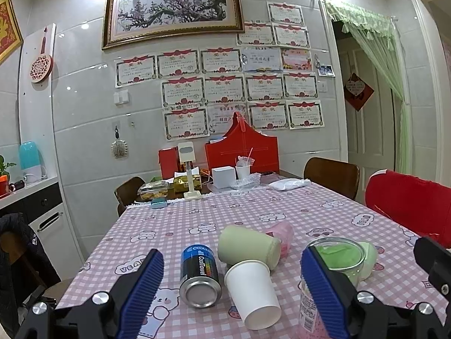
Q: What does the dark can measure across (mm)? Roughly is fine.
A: approx. 57 millimeters
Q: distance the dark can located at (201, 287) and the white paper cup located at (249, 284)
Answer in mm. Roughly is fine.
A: approx. 73 millimeters
